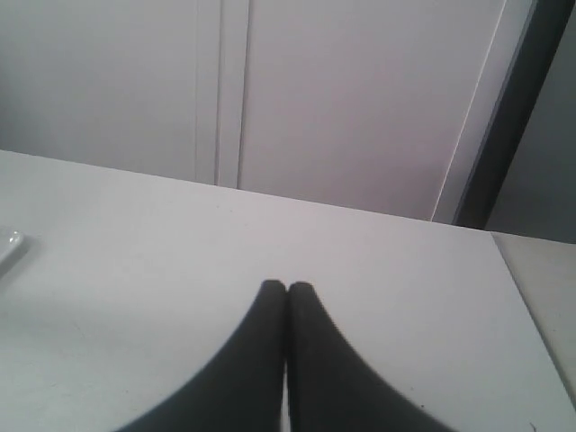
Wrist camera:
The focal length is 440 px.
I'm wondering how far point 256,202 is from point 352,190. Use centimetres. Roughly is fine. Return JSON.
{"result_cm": 51}
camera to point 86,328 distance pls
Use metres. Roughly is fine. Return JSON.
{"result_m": 0.47}
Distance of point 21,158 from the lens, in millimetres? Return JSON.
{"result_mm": 763}
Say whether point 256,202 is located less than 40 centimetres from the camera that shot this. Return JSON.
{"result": false}
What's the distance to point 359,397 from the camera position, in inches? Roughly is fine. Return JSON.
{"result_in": 3}
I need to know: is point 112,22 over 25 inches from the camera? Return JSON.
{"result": true}
